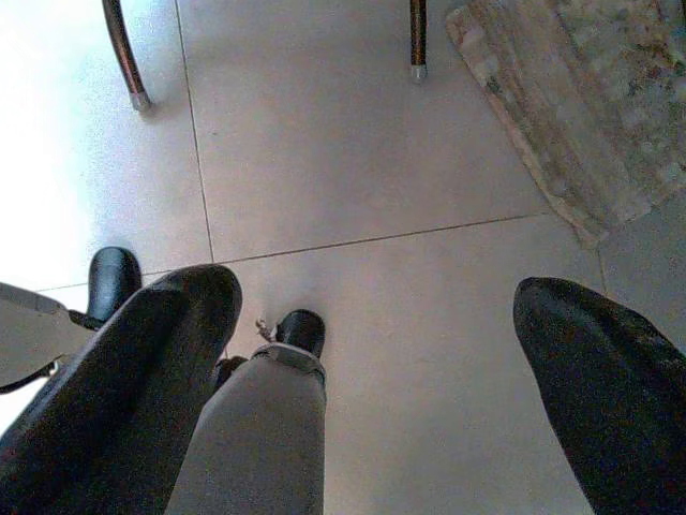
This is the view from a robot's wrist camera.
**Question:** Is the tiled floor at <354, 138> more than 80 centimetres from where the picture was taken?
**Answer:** No.

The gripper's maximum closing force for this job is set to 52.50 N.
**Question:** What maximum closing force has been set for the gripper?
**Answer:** The maximum closing force has been set to 52.50 N.

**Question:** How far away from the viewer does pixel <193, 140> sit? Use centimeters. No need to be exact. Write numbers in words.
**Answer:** Sixty centimetres.

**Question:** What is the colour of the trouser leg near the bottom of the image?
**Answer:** The trouser leg is grey.

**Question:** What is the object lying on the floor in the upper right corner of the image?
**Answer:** A worn, patterned mat or rug

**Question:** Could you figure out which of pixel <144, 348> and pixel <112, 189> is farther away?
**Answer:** Pixel <112, 189>.

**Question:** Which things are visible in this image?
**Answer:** The image shows a tiled floor, a worn patterned mat, two slender metallic legs, dark shoes, a grey trouser leg and two dark gripper fingers.

